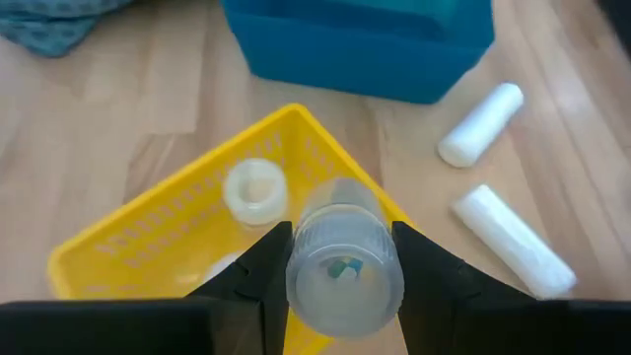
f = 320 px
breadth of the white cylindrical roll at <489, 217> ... 1.0 inches.
